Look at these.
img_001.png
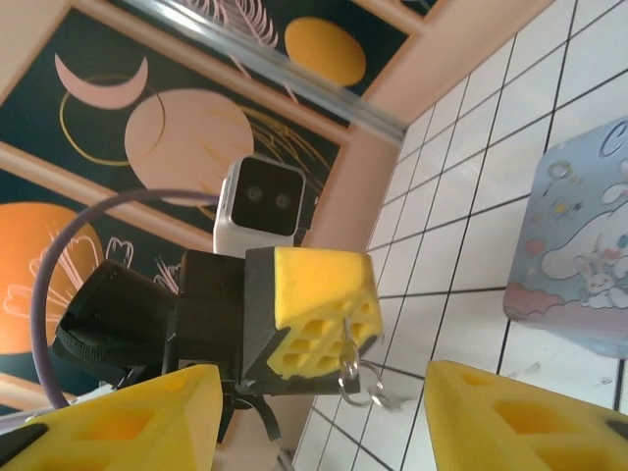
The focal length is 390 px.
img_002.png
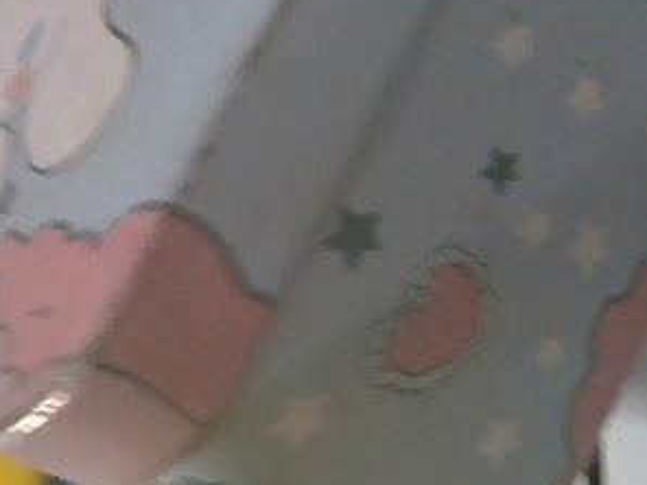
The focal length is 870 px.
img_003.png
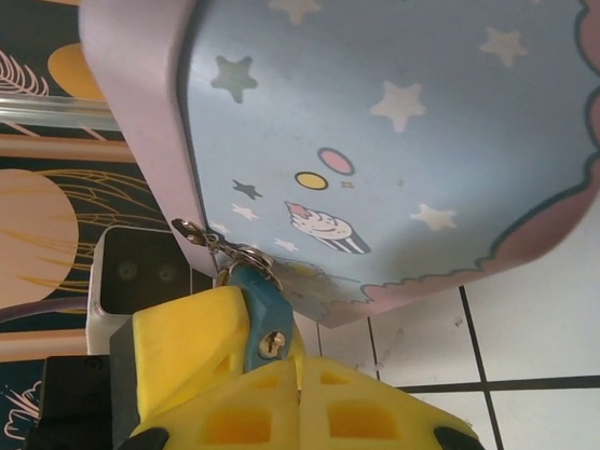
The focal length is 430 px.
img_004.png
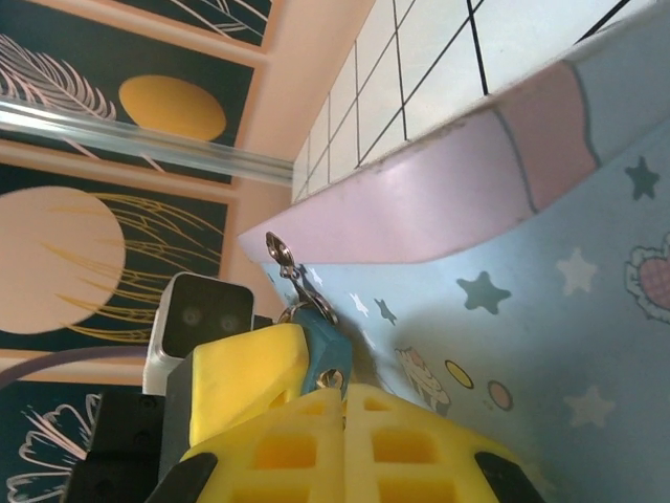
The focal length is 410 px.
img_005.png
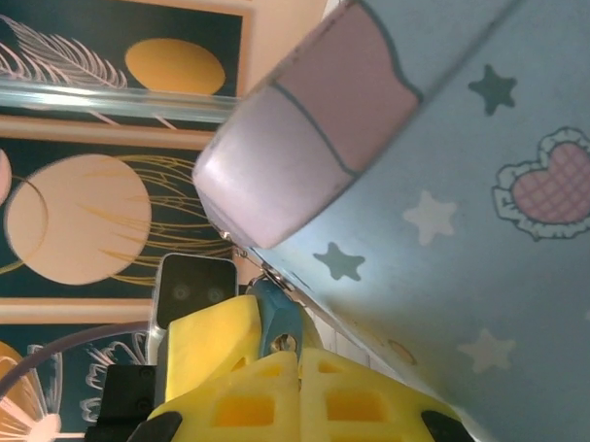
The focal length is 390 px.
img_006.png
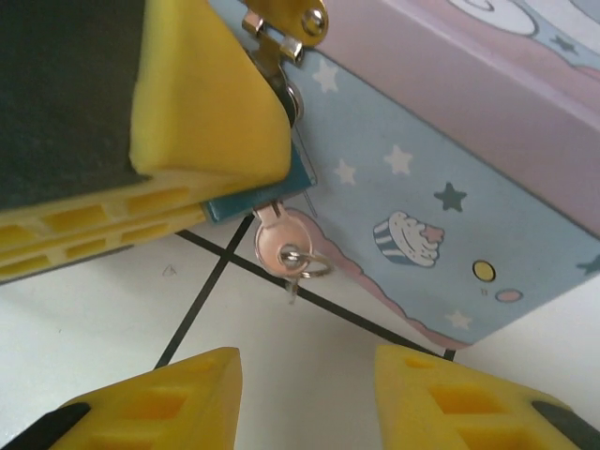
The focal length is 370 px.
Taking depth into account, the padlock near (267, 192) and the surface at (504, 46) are 50 mm apart.
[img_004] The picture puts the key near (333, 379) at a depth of 109 mm.
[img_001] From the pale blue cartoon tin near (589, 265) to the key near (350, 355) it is 146 mm.
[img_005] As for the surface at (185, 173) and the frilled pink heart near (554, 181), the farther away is the surface at (185, 173).
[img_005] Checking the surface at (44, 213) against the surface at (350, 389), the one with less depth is the surface at (350, 389).
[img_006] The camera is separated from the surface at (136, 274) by 154 mm.
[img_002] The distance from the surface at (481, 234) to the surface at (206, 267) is 36 mm.
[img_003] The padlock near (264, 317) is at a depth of 110 mm.
